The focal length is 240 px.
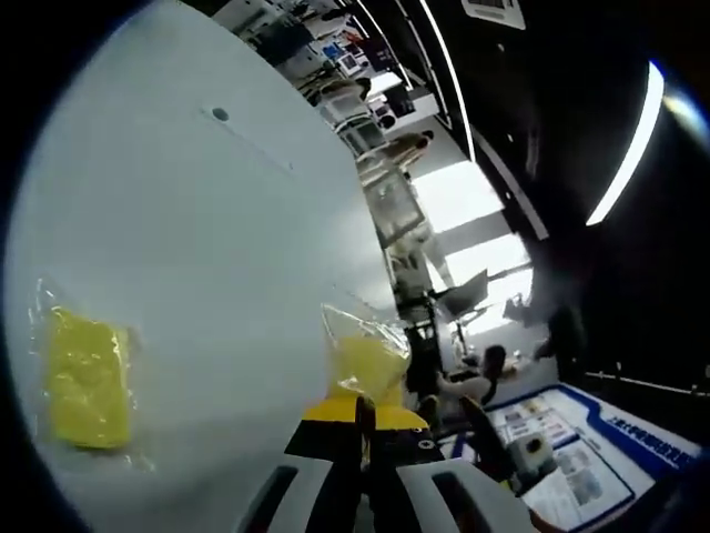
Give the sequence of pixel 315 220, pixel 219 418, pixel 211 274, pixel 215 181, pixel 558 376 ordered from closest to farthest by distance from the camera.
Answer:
pixel 219 418
pixel 211 274
pixel 215 181
pixel 315 220
pixel 558 376

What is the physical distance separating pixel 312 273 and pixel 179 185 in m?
0.26

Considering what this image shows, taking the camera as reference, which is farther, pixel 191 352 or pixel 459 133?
pixel 459 133

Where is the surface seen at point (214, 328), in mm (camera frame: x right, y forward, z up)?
(-157, 203, -42)

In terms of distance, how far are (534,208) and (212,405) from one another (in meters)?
3.94

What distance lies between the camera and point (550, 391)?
2.54m

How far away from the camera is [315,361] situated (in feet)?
1.10

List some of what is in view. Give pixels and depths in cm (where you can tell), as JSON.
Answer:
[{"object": "yellow silicone block", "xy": [366, 361], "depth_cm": 11.4}, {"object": "clear bag", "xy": [83, 378]}]

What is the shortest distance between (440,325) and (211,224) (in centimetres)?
80.5

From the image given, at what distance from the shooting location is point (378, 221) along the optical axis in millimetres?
1395

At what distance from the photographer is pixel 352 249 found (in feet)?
1.94

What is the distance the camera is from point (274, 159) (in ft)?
1.25

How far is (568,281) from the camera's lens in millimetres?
660

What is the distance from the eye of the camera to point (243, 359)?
22.5cm

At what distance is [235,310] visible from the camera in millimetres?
236

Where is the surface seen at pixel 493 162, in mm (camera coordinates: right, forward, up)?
(2205, 3255, 2173)

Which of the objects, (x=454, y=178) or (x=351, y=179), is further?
(x=454, y=178)

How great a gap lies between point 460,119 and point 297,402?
522.3cm
